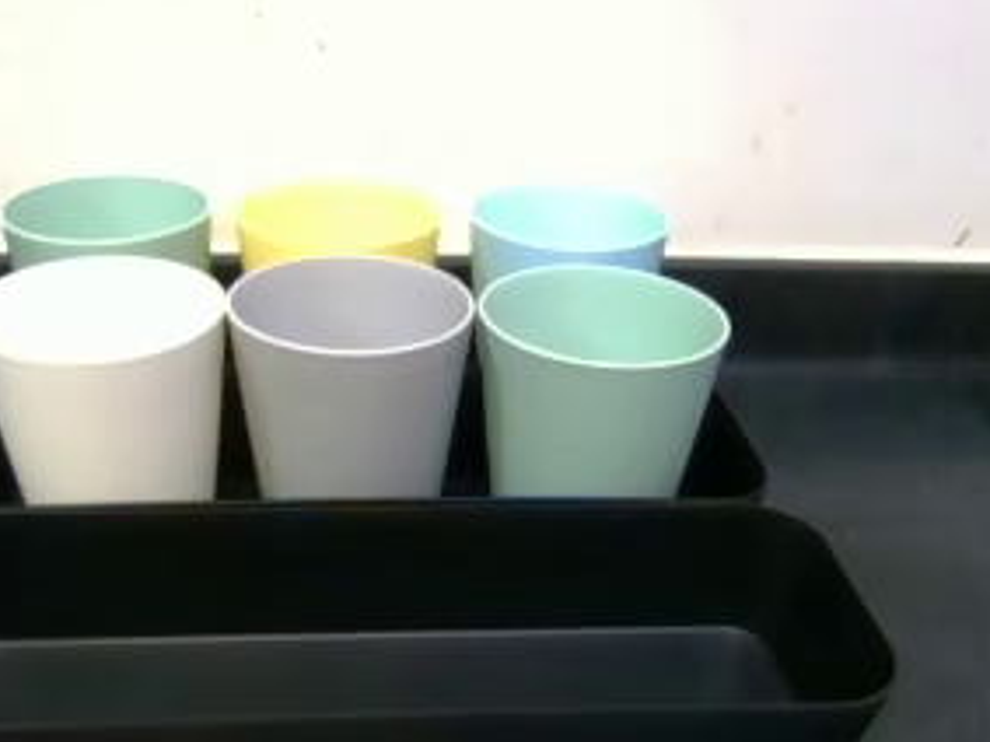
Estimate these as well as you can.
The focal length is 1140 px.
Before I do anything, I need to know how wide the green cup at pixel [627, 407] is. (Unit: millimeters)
66 mm.
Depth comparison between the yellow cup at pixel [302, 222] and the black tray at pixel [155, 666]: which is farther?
The yellow cup.
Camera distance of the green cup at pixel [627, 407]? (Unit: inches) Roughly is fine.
13 in.
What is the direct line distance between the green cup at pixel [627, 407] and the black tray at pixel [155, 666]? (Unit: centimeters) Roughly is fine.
16 cm.
